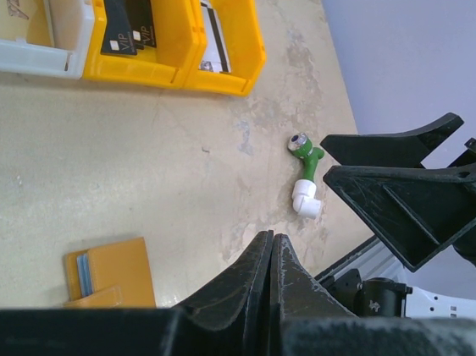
Does the yellow card @ <6, 2> lie closer than 81cm to the tips of the claw? Yes or no?
yes
is the dark card @ <119, 43> more right than the gripper fingers
Yes or no?
no
I'd like the distance from the camera to the dark card @ <119, 43>.
about 42.2cm
